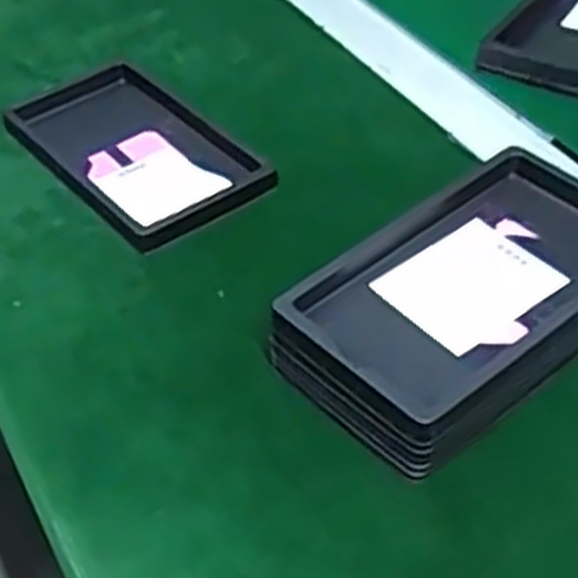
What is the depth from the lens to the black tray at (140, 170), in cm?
53.6
